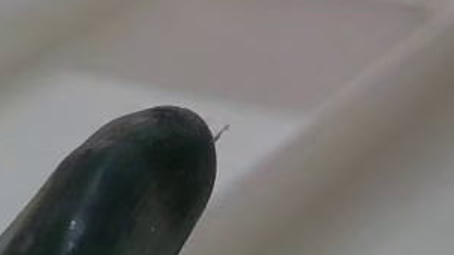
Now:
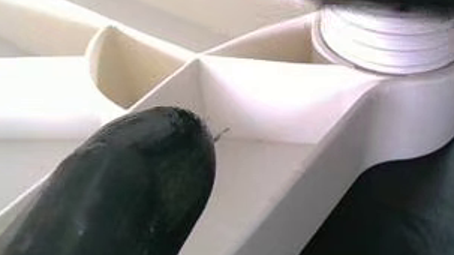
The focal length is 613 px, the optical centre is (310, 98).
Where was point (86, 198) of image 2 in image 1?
on the gripper
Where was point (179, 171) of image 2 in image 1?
on the gripper
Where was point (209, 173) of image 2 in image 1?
on the gripper
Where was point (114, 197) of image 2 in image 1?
on the gripper
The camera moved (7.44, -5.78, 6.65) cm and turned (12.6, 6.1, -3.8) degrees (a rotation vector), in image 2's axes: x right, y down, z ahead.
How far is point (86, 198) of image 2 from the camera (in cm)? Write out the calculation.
Match in image 1: it moves with the camera, so can't triangulate
Estimated depth ≈ 6.8 cm
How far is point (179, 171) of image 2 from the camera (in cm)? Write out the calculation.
Match in image 1: it moves with the camera, so can't triangulate
Estimated depth ≈ 8.4 cm
